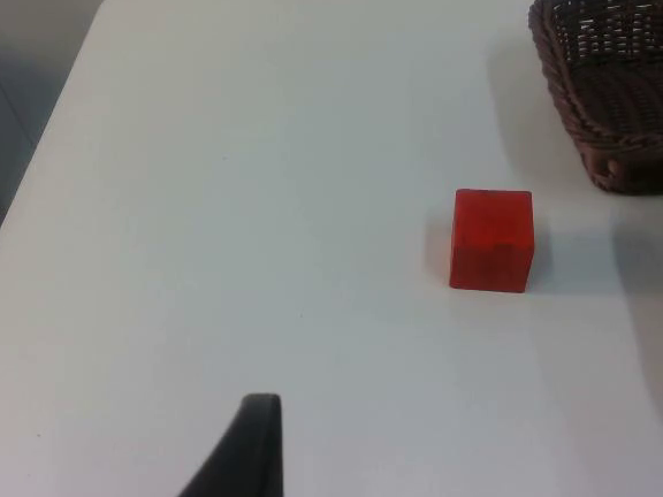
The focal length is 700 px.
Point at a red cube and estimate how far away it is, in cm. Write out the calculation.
Position in the image: (493, 245)
Endpoints: (490, 289), (495, 191)
Size in pixels = sqrt((495 - 490)^2 + (289 - 191)^2) = 98 px
Actual size: about 6.6 cm
Distance from the camera = focal length * actual size / size in pixels = 700 * 6.6 / 98 = 47.1 cm
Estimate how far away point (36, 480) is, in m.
0.421
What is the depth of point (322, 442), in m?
0.419
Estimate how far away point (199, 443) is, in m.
0.425
